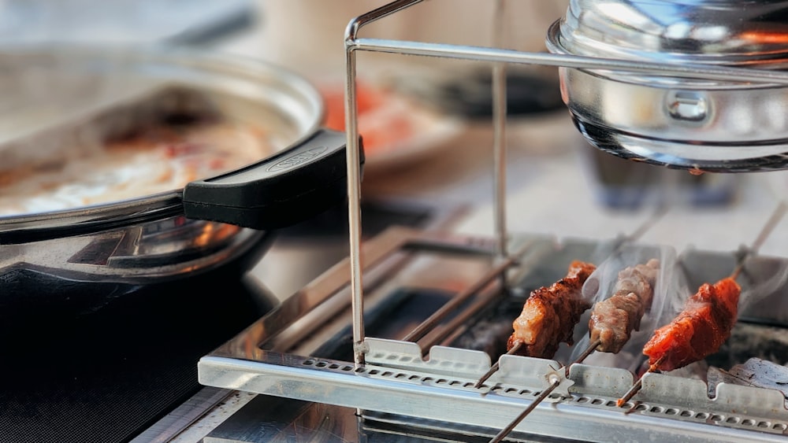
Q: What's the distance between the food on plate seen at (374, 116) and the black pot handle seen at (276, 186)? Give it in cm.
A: 64.8 cm
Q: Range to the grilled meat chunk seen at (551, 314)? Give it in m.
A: 0.897 m
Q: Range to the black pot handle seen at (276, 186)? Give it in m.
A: 0.899 m
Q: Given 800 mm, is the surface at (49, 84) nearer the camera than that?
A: no
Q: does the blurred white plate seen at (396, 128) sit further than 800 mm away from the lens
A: yes
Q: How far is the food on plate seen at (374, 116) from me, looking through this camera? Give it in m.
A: 1.538 m
